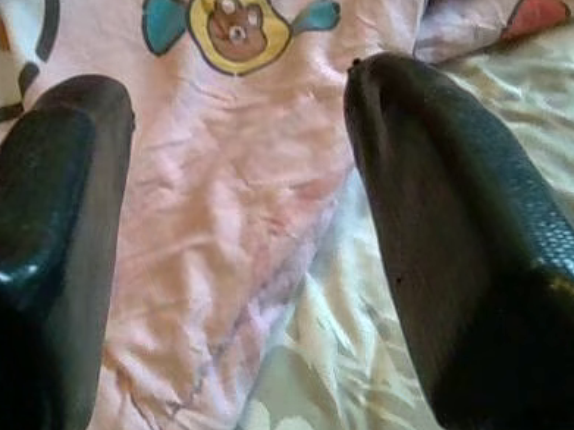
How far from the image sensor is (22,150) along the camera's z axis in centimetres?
6.4

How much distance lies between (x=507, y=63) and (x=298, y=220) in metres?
0.24

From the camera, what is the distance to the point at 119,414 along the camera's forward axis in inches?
11.36

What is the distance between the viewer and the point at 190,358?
11.82 inches

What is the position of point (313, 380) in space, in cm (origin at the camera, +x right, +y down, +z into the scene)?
(1.3, 9.2, 33.8)

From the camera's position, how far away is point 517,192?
64 mm

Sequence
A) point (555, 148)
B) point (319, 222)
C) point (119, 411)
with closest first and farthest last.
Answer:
point (119, 411) → point (319, 222) → point (555, 148)

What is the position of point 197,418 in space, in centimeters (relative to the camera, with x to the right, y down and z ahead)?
(-4.6, 10.2, 29.8)

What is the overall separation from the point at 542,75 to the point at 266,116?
231mm

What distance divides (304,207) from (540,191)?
0.883ft

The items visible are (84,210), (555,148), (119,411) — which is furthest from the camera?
(555,148)

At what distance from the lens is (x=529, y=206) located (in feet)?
0.21

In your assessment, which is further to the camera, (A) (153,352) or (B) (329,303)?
(B) (329,303)

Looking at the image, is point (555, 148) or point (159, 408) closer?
point (159, 408)

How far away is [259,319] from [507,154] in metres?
0.27

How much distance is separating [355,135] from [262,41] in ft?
1.02

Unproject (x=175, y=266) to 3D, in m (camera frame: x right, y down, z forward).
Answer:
(-0.062, 0.028, 0.320)

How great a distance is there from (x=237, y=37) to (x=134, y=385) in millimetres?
233

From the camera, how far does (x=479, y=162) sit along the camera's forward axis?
6.6cm

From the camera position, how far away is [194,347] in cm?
30.2

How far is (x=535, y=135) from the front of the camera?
1.407 feet

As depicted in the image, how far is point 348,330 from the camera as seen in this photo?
0.35 m

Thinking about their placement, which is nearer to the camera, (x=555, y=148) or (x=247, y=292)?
(x=247, y=292)
